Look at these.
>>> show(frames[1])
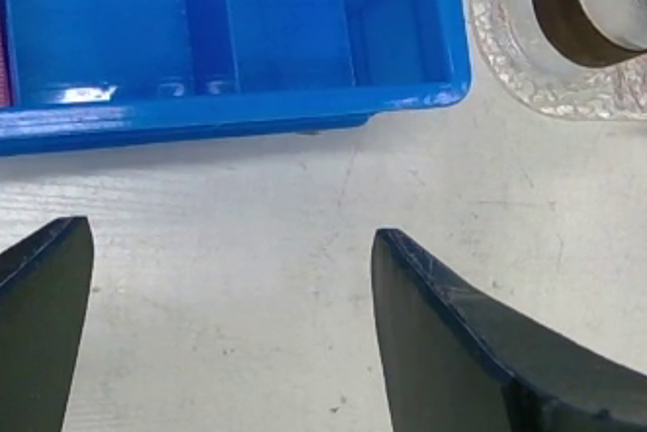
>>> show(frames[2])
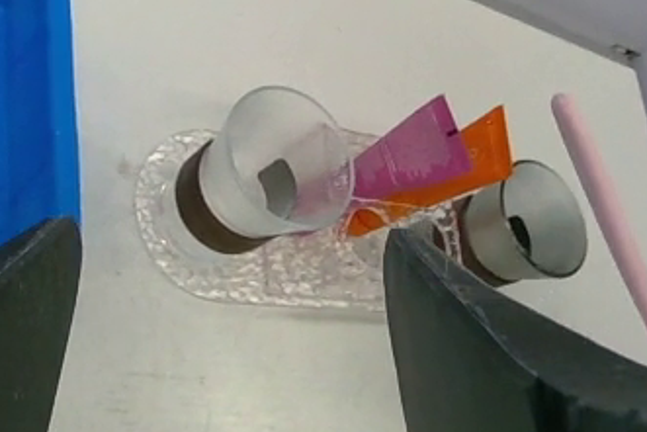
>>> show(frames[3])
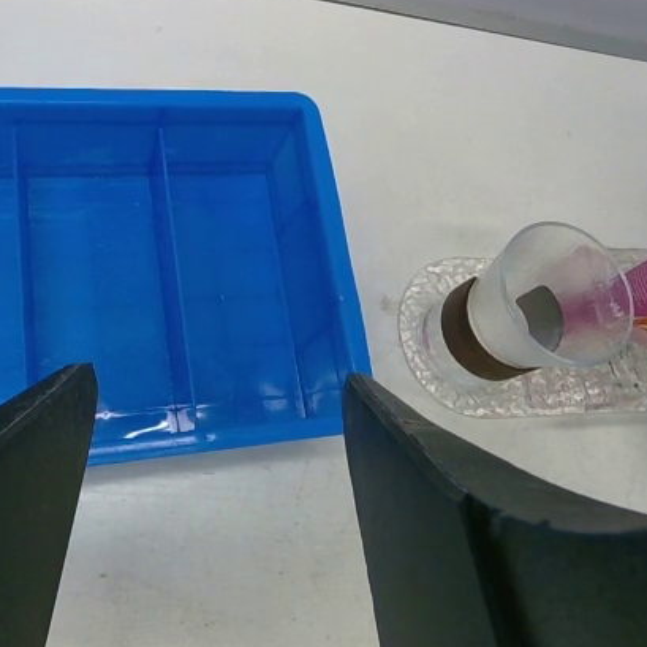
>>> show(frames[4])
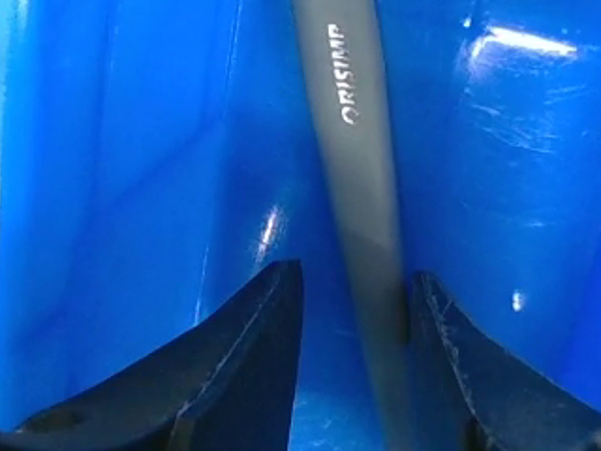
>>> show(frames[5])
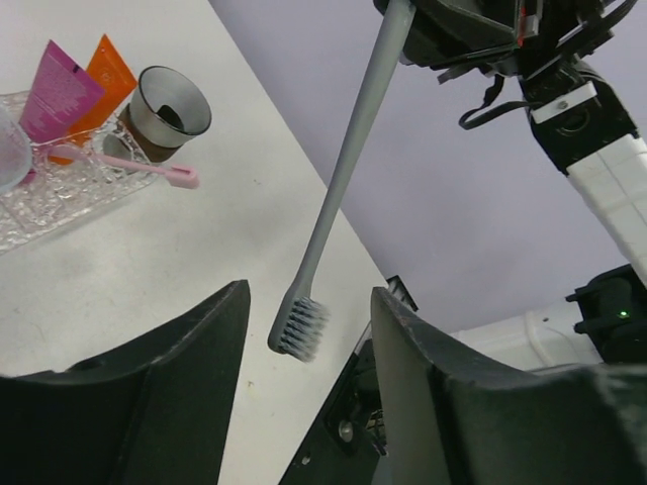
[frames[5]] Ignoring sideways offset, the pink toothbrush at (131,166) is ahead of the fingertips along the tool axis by 20.8 centimetres.
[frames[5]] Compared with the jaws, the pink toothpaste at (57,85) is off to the left.
